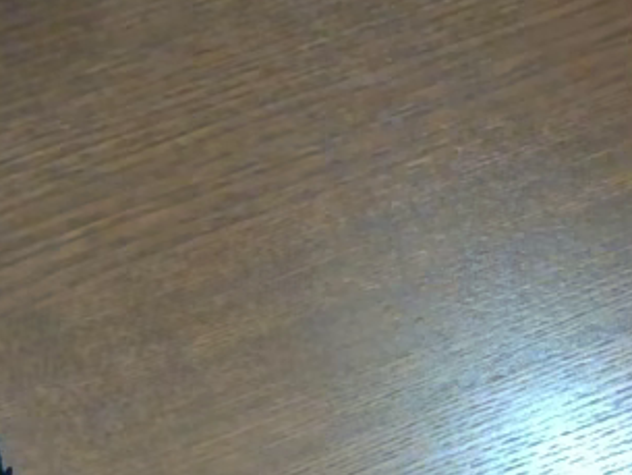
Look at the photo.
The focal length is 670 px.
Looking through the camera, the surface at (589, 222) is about 24 centimetres away.
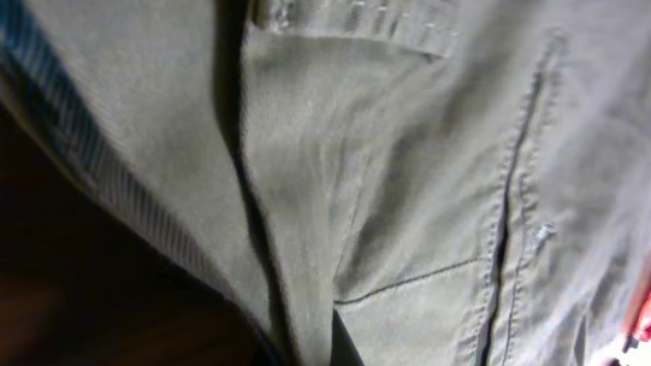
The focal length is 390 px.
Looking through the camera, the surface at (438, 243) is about 14 centimetres away.
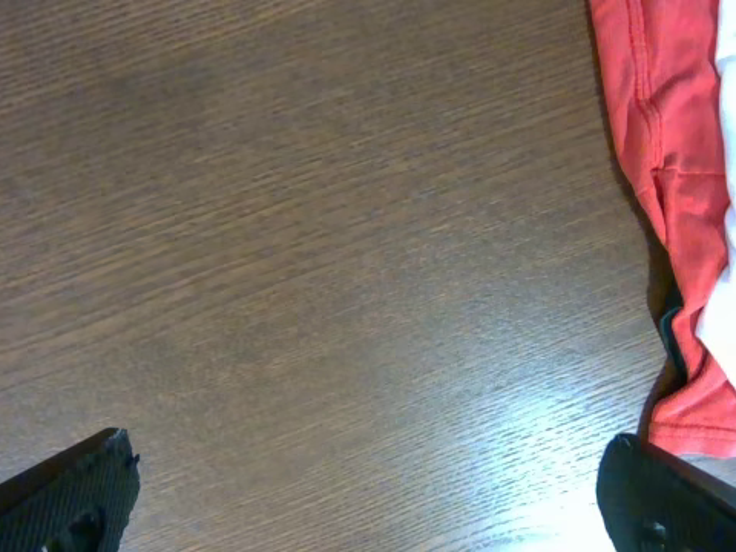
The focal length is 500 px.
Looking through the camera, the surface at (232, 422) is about 22 centimetres away.
